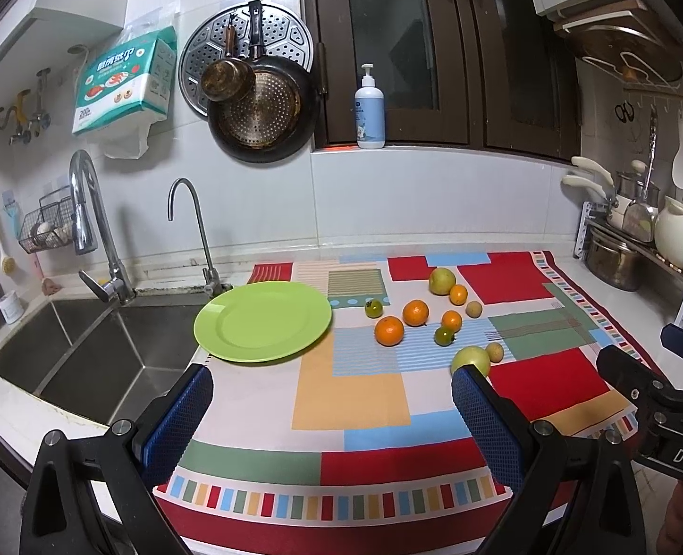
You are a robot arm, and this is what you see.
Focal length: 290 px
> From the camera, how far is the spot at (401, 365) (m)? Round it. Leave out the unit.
0.36
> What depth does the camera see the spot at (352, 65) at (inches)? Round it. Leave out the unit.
21
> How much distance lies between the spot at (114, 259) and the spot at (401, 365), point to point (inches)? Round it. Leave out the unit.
26
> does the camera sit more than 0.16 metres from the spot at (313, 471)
yes
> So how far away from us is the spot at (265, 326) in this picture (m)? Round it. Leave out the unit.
0.44
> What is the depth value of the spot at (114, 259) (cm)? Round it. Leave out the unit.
54
